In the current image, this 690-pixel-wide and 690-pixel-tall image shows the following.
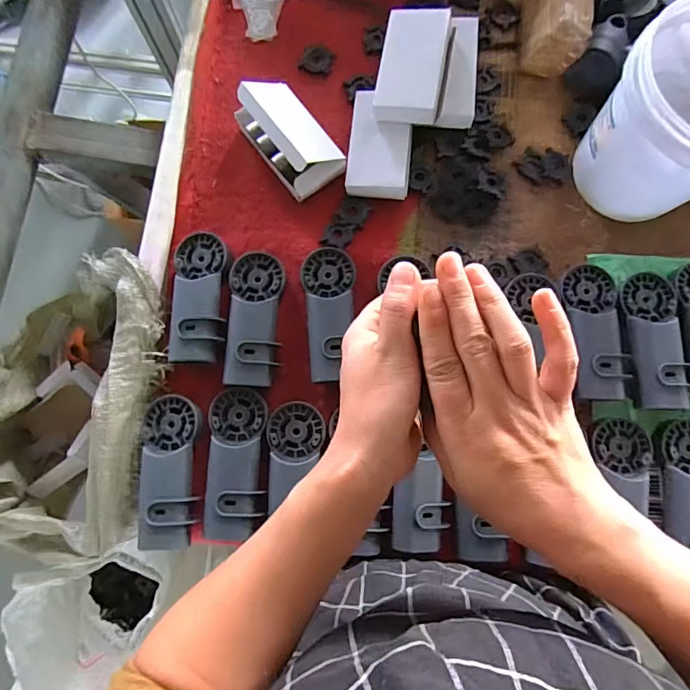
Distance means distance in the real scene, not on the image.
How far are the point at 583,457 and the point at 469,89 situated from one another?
0.51 metres

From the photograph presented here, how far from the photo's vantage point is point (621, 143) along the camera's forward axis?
0.49 meters

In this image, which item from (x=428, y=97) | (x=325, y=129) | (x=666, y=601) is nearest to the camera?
(x=666, y=601)

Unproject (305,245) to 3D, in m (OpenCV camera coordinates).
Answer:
(-0.050, -0.126, 0.580)

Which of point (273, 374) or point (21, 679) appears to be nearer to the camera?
point (273, 374)

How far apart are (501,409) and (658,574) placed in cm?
11.6

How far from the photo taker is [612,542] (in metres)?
0.23

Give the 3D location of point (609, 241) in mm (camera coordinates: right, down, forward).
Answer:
(336, -132, 582)

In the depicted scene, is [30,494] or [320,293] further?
[30,494]

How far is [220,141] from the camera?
61.4 centimetres

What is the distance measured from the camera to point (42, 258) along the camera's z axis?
1432 millimetres

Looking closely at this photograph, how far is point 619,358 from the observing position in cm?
51.5

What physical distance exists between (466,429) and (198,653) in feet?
0.61

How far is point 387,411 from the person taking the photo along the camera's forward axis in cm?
24.5

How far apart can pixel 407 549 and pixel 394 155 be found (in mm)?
459

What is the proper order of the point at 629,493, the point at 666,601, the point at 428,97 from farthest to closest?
the point at 428,97
the point at 629,493
the point at 666,601

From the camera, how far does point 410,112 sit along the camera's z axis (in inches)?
21.90

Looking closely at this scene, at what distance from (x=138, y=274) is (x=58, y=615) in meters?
0.65

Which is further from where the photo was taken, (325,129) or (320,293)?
(325,129)

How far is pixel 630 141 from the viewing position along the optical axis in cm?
47.7

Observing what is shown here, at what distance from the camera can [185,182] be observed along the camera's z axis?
59.3cm

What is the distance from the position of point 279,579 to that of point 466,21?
0.66m

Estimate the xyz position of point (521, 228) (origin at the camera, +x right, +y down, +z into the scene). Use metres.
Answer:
(0.227, -0.150, 0.588)
